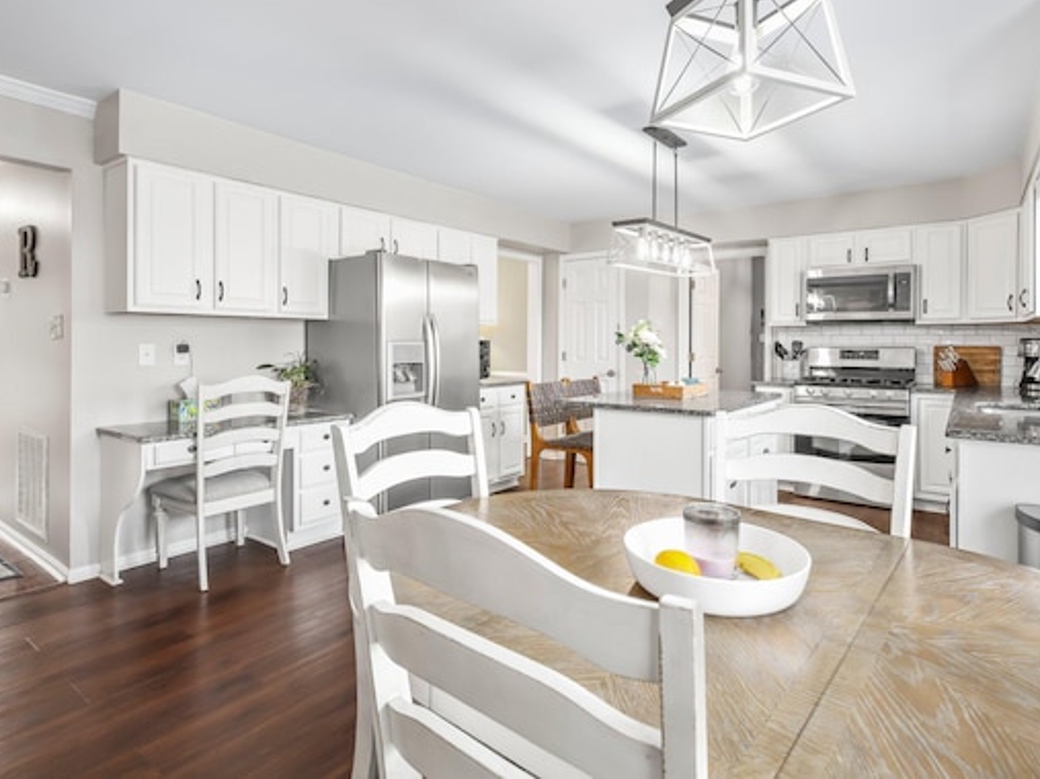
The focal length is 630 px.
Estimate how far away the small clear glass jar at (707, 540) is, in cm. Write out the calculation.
Edge pixels: (712, 502), (712, 578)
Physical span ≈ 12.8 cm
Apparent span = 578 - 502 = 76 px
Distance from the camera = focal length × physical span / apparent span = 630 × 12.8 / 76 = 106.1 cm
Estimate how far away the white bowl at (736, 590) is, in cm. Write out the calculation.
Edge pixels: (626, 558), (810, 575)
Physical span ≈ 29.1 cm
Apparent span = √((810 - 626)² + (575 - 558)²) = 185 px
Distance from the camera = focal length × physical span / apparent span = 630 × 29.1 / 185 = 99.1 cm
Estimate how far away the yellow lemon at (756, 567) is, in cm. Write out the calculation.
Edge pixels: (737, 561), (780, 573)
Physical span ≈ 8.0 cm
Apparent span = √((780 - 737)² + (573 - 561)²) = 45 px
Distance from the camera = focal length × physical span / apparent span = 630 × 8.0 / 45 = 112.0 cm
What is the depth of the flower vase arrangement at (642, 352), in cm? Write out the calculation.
Edge pixels: (620, 329), (656, 380)
Physical span ≈ 36.3 cm
Apparent span = √((656 - 620)² + (380 - 329)²) = 62 px
Distance from the camera = focal length × physical span / apparent span = 630 × 36.3 / 62 = 368.9 cm
